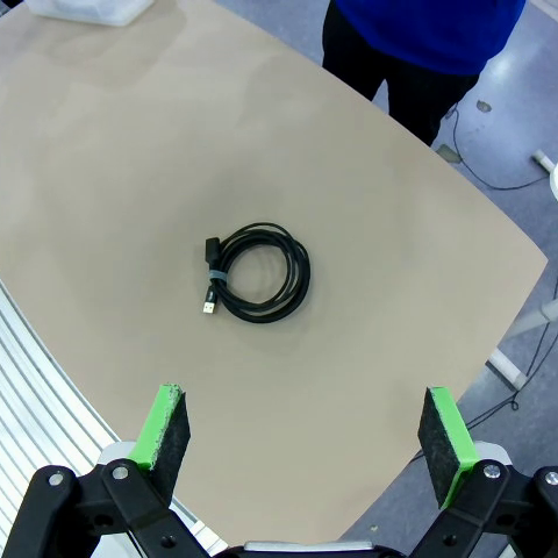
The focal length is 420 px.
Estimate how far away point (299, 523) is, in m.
0.445
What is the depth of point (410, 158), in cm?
60.4
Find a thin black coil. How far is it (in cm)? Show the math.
Location: (295, 278)
Endpoints: (208, 272), (309, 274)
Span in the image = sqrt((309 - 208)^2 + (274 - 272)^2) = 101 px
True span ≈ 12.4 cm
Depth = focal length * true span / span in the image = 420 * 12.4 / 101 = 51.6 cm
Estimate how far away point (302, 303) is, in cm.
52.5
